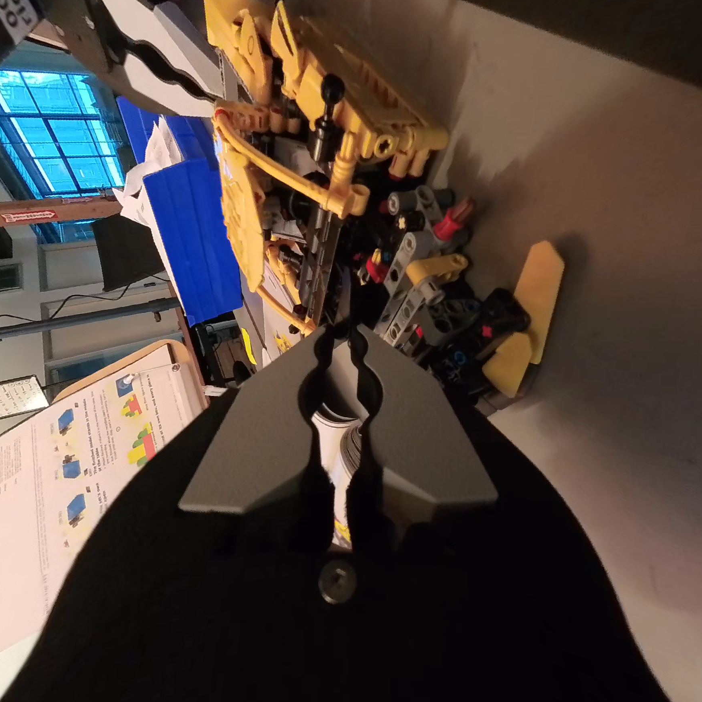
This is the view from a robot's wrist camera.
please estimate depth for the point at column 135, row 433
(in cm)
44.8 cm
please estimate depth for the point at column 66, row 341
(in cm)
408.1 cm
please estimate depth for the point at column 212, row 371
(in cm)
203.3 cm
